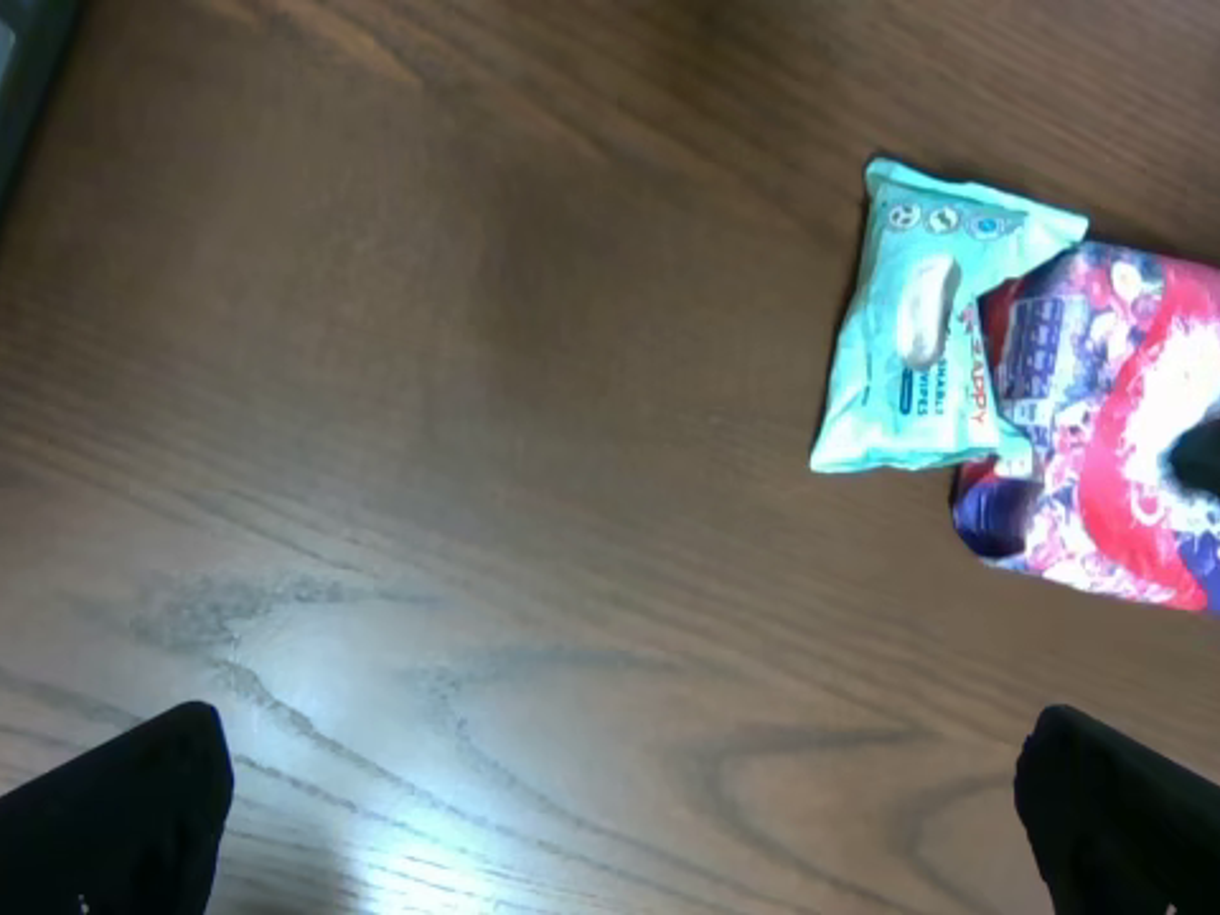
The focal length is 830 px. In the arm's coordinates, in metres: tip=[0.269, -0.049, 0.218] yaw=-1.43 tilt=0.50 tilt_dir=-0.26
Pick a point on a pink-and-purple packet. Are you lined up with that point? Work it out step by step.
Pink-and-purple packet: pixel (1145, 341)
Going straight down, the gripper lands at: (497, 545)
Gap right in the image: about 0.238 m
Gap up in the image: about 0.080 m
Image right, in the arm's axes = (cos(yaw), sin(yaw)) = (cos(-1.43), sin(-1.43)) = (0.140, -0.990)
Image up, in the arm's axes = (-sin(yaw), cos(yaw)) = (0.990, 0.140)
Move = gap right * image right + gap up * image up = 0.238 * (0.140, -0.990) + 0.080 * (0.990, 0.140) = (0.113, -0.224) m
Target = tip + move = (0.269, -0.049) + (0.113, -0.224) = (0.382, -0.273) m
Length of the move = sqrt(0.113^2 + (-0.224)^2) = 0.251 m
Lined up (within 0.02 m)? 0.251 >= 0.02, so no
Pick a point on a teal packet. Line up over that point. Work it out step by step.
Teal packet: pixel (959, 237)
Going straight down, the gripper lands at: (497, 545)
Gap right in the image: about 0.183 m
Gap up in the image: about 0.126 m
Image right, in the arm's axes = (cos(yaw), sin(yaw)) = (cos(-1.43), sin(-1.43)) = (0.140, -0.990)
Image up, in the arm's axes = (-sin(yaw), cos(yaw)) = (0.990, 0.140)
Move = gap right * image right + gap up * image up = 0.183 * (0.140, -0.990) + 0.126 * (0.990, 0.140) = (0.150, -0.164) m
Target = tip + move = (0.269, -0.049) + (0.150, -0.164) = (0.419, -0.213) m
Length of the move = sqrt(0.150^2 + (-0.164)^2) = 0.222 m
Already lined up (within 0.02 m)? 0.222 >= 0.02, so no
